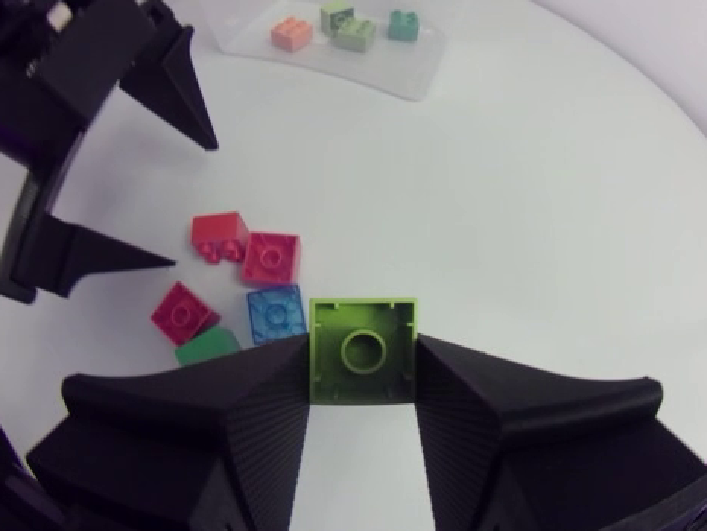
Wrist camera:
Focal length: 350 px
sensor-to-spot at 79,175 distance	9.7 in
the spot at 108,279 distance from the spot at 528,14	24.2 in
farther item, the spot at 168,358 vs the spot at 455,247	the spot at 455,247
the spot at 528,14 depth estimate	14.5 in
the spot at 123,302 depth (from camera)	8.4 in
the spot at 487,52 camera range	12.6 in
the spot at 108,279 depth from viewpoint	8.6 in
direct distance the spot at 455,247–the spot at 168,358	8.4 in
